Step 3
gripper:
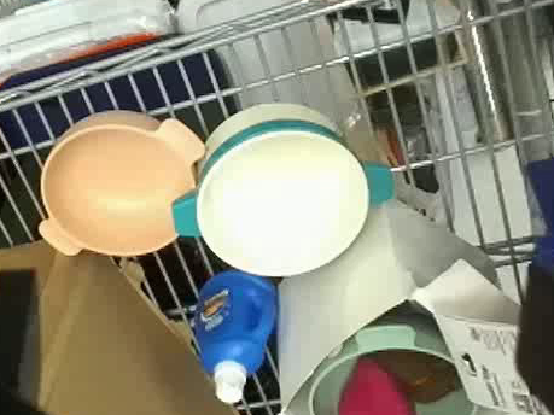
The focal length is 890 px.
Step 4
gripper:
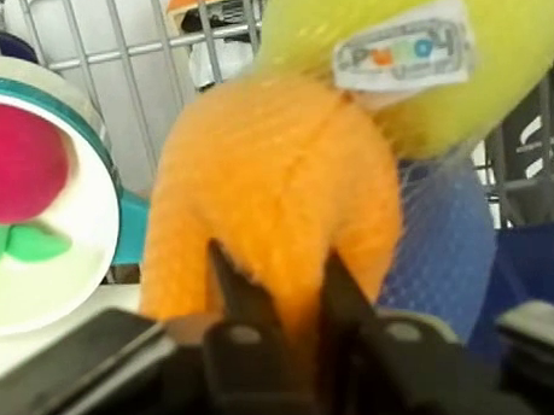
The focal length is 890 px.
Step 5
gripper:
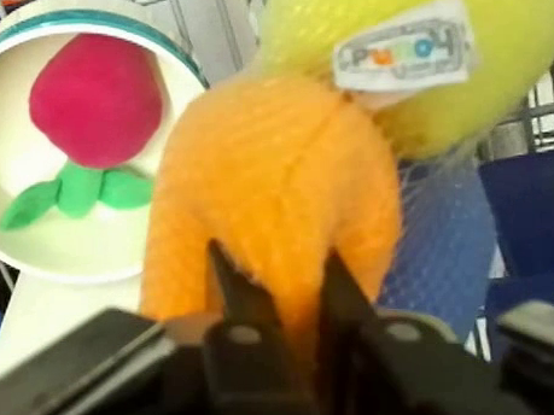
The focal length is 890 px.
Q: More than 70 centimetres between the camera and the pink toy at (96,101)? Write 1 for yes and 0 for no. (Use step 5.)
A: 0
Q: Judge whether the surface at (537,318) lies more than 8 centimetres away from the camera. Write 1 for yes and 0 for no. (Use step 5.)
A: 1
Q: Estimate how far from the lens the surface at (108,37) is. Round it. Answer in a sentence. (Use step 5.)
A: It's roughly 37 centimetres from the lens.
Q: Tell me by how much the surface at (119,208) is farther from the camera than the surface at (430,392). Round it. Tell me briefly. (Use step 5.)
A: About 33 centimetres further away.
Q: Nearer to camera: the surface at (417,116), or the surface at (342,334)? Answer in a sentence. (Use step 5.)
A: The surface at (342,334) is nearer.
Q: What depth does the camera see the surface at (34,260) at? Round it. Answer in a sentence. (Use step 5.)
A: That's 40 centimetres.
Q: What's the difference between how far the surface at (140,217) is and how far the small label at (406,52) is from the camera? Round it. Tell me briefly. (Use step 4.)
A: Roughly 22 centimetres.
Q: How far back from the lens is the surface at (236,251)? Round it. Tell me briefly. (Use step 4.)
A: Looks like 15 centimetres.
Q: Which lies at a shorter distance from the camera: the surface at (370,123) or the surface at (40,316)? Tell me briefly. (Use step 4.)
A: Going with the surface at (370,123).
